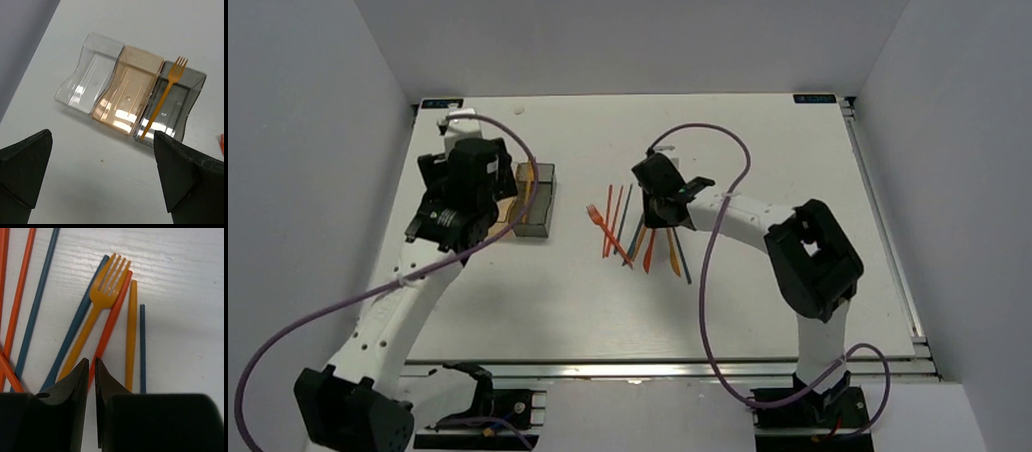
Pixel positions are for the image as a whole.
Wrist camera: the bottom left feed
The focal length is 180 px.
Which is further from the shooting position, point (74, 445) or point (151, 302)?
point (151, 302)

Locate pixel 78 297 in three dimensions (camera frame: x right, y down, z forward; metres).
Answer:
(-0.032, -0.040, 0.169)

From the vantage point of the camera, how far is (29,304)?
171 mm

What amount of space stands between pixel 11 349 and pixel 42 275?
8.2cm

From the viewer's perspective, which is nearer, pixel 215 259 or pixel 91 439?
pixel 215 259

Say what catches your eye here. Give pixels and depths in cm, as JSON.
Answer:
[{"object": "yellow-orange fork", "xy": [107, 286], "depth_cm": 15.9}, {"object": "yellow stick", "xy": [131, 330], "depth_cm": 17.2}, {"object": "red-orange stick", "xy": [113, 316], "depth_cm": 17.0}]

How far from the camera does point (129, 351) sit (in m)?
0.18

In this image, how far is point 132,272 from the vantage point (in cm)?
16.2

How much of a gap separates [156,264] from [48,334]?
119mm

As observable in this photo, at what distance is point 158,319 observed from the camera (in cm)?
17.2

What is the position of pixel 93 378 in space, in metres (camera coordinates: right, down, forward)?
(-0.019, 0.040, 0.187)

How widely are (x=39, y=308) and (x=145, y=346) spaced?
10.8cm

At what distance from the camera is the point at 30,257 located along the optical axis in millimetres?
162

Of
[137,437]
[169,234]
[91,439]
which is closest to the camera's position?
[137,437]

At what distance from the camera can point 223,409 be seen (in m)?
0.19

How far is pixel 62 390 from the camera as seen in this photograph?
0.08 meters

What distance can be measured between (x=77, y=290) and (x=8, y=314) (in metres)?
0.07

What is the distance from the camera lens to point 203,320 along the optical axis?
172 mm
